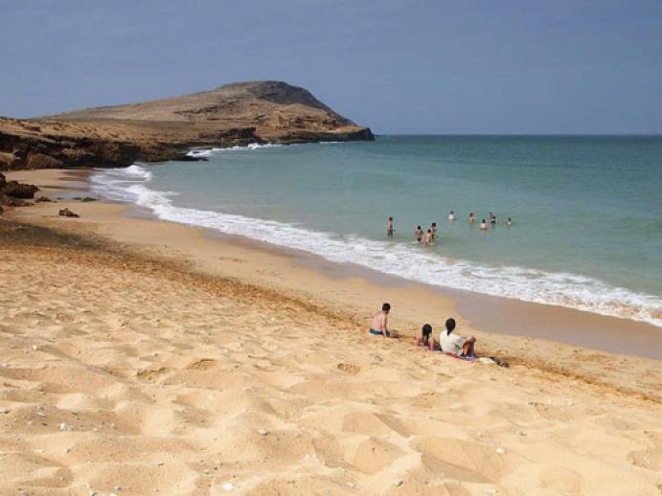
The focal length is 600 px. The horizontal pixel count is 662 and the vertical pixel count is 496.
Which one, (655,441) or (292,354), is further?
(292,354)

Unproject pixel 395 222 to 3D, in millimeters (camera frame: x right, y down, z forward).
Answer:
(2606, -1031, 24479)

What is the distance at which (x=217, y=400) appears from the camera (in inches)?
190

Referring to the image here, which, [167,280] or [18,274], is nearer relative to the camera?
[18,274]

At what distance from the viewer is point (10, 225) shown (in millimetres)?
16306

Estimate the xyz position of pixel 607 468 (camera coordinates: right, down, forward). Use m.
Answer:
(1.87, 1.50, 4.12)

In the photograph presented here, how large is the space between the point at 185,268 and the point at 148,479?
11.6 metres

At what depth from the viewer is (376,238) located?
21.1 metres

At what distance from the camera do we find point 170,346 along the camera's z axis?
647 centimetres

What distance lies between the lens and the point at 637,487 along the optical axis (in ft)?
12.7

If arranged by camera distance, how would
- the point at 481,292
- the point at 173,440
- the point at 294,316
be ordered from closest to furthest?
the point at 173,440, the point at 294,316, the point at 481,292

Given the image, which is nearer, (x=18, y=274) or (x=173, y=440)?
(x=173, y=440)

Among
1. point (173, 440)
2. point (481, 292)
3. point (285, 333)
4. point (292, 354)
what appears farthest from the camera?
point (481, 292)

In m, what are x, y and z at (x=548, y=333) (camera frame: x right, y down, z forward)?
(4.07, 1.61, 11.36)

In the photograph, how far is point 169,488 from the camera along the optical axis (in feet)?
10.5

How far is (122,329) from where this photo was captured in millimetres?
7039

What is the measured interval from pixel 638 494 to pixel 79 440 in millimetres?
3472

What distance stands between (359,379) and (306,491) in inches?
112

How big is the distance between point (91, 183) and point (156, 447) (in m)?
37.0

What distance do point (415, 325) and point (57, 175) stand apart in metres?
35.8

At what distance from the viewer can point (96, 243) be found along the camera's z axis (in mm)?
16516

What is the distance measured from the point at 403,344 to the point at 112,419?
19.4ft

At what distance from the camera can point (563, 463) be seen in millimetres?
4222
